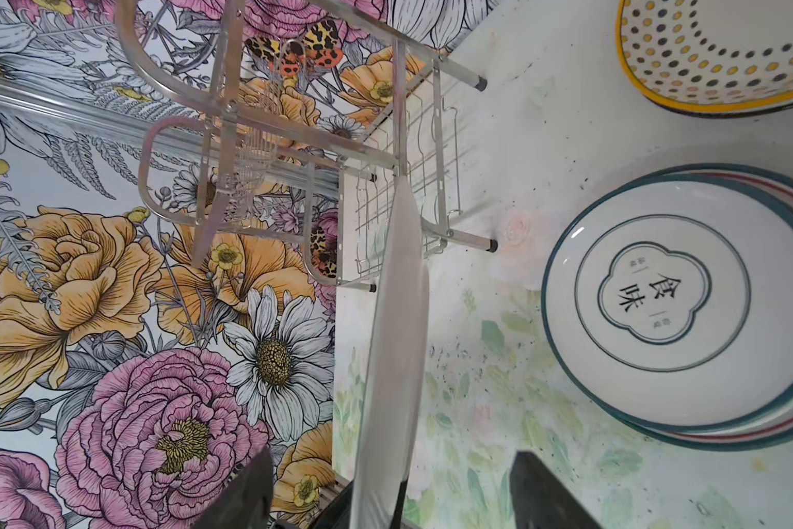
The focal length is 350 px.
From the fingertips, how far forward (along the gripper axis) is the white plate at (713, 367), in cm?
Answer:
about 13 cm
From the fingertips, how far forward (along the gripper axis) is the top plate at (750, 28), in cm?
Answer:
about 23 cm
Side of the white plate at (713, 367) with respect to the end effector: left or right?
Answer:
right
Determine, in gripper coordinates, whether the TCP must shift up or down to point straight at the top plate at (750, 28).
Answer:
up
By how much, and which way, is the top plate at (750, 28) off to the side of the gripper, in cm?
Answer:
right 26 cm
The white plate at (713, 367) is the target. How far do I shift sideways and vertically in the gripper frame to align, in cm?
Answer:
right 24 cm / down 8 cm
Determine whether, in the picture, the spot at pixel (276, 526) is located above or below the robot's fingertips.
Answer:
below
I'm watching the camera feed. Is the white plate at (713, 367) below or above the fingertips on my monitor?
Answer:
above
